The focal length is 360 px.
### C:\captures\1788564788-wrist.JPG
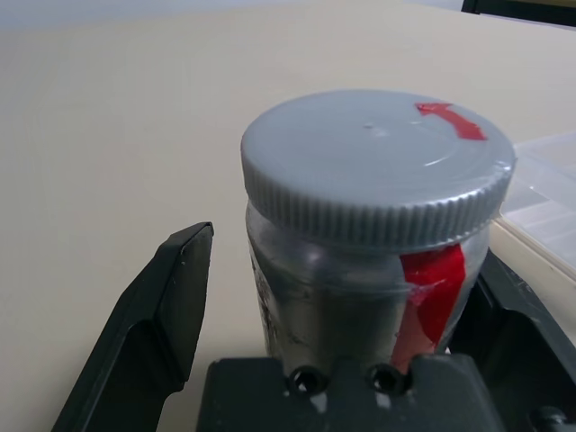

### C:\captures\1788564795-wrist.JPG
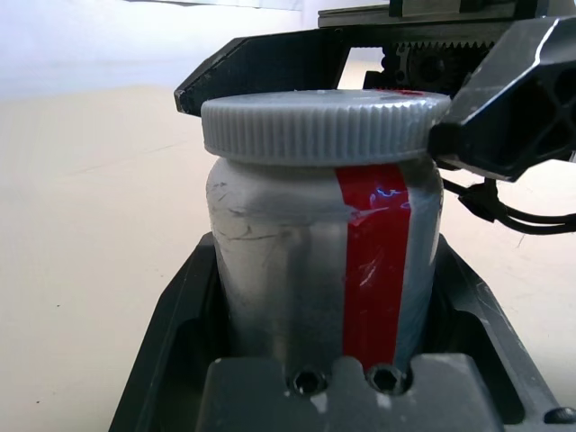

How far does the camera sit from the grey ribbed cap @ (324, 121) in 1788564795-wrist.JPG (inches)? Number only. 2.4
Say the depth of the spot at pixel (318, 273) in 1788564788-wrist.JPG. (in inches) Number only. 2.8
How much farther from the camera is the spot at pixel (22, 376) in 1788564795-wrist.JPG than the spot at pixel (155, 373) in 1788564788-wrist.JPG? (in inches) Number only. 4.0
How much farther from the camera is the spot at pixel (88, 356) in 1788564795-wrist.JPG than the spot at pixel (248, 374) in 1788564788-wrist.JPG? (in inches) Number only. 5.4
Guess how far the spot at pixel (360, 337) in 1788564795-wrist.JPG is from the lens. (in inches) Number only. 3.0
